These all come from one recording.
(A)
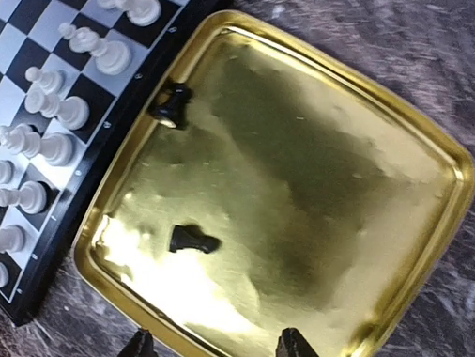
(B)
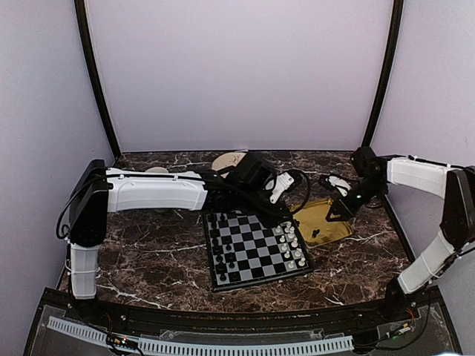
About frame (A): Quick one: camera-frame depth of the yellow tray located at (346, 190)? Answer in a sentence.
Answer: The range from the camera to the yellow tray located at (346, 190) is 16.2cm.
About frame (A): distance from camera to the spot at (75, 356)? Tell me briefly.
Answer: Measured from the camera, the spot at (75, 356) is 18.1cm away.
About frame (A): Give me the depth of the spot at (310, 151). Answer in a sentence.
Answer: The distance between the lens and the spot at (310, 151) is 16.5cm.
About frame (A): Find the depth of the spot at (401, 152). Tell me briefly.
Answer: The camera is separated from the spot at (401, 152) by 15.9cm.
